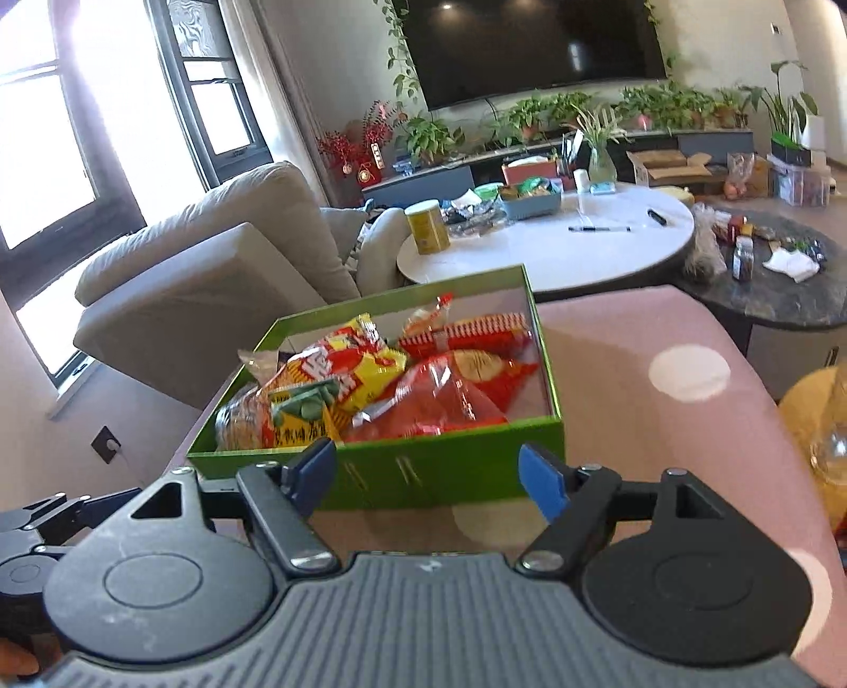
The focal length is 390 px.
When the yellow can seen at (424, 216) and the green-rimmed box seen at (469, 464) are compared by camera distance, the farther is the yellow can.
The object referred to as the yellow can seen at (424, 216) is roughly 128 mm long.
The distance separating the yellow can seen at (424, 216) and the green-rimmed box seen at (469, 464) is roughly 769 mm.
